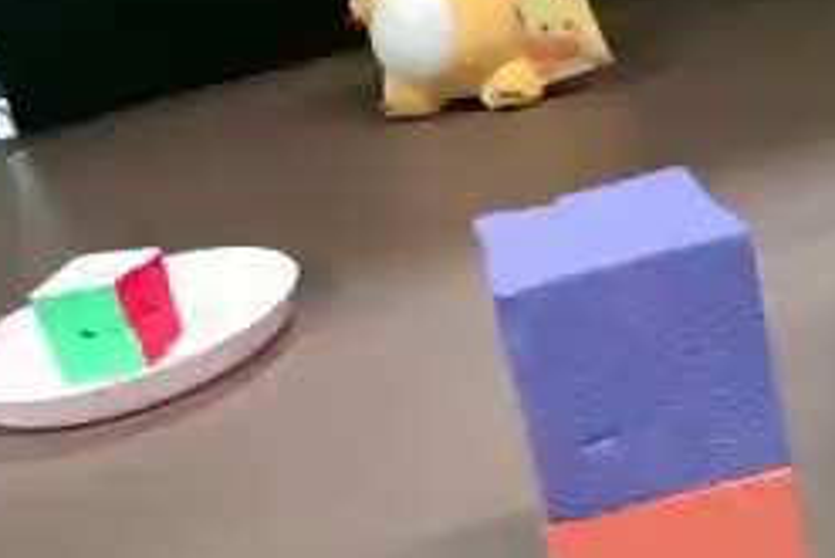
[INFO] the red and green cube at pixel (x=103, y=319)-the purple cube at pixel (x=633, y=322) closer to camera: the purple cube
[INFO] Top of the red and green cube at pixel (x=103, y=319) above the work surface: 55 mm
